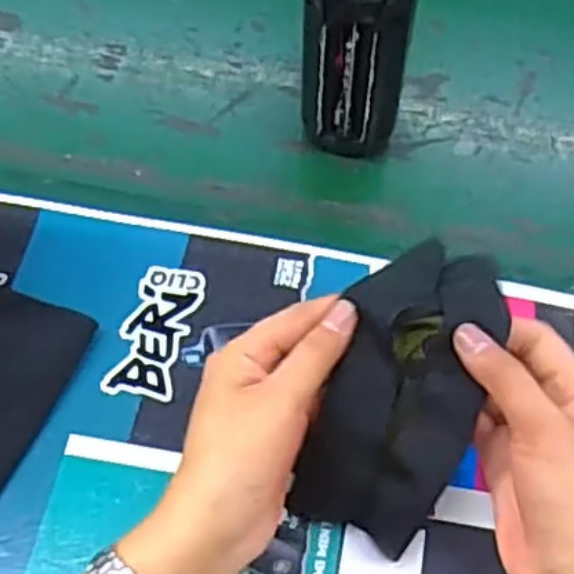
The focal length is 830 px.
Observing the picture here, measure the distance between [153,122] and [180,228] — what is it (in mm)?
96

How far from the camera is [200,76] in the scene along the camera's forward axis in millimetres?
595

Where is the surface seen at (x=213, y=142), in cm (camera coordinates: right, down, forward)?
(-4.8, -9.5, 56.6)

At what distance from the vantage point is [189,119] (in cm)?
57.7

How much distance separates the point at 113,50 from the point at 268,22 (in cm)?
11.1

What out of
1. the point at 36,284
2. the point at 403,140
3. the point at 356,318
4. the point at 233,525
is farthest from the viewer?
the point at 403,140

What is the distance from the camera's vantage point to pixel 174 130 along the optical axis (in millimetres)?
571

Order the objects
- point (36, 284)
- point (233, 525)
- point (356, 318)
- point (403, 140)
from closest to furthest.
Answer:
point (233, 525) → point (356, 318) → point (36, 284) → point (403, 140)

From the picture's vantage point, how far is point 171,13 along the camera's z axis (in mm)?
627

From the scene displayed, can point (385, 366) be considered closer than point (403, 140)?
Yes

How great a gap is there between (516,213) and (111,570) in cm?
35.0

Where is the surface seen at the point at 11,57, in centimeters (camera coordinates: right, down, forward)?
(-18.5, -15.4, 58.9)

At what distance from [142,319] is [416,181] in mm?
204

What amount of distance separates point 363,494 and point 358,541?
37mm

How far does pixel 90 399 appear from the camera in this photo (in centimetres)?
45.7

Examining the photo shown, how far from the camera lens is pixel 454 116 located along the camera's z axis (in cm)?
58.5

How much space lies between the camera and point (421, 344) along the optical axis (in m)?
0.395

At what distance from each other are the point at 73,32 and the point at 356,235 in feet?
0.837

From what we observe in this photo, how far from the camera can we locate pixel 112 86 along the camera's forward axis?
586mm

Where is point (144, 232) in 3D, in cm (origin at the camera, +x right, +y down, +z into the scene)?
(-8.6, -3.2, 51.5)

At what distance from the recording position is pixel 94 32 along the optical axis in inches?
24.05

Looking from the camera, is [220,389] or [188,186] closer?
[220,389]
